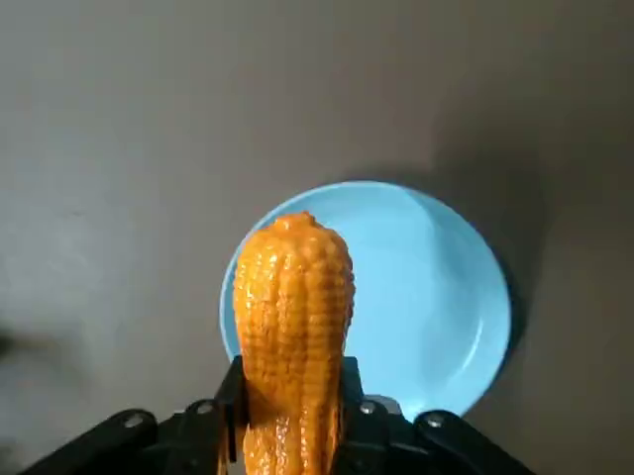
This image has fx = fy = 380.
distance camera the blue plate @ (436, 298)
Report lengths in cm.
25.0
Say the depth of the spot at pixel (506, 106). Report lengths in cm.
22.1
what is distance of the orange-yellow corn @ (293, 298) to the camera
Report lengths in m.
0.119
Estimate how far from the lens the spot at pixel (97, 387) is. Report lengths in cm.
30.3
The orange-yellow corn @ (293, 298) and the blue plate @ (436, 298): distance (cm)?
15.7
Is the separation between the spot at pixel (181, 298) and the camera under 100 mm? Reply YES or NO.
NO
